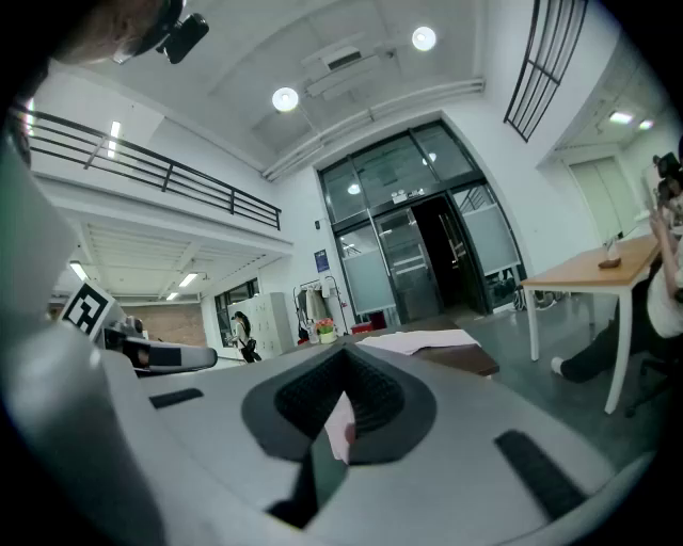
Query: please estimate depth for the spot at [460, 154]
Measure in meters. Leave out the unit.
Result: 2.70
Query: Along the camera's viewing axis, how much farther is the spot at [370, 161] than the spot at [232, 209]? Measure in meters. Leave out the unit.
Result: 0.91
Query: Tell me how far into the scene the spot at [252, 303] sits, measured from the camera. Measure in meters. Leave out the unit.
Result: 3.59
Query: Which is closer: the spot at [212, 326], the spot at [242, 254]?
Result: spot at [242, 254]
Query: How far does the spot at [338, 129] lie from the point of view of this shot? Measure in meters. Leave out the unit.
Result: 3.15
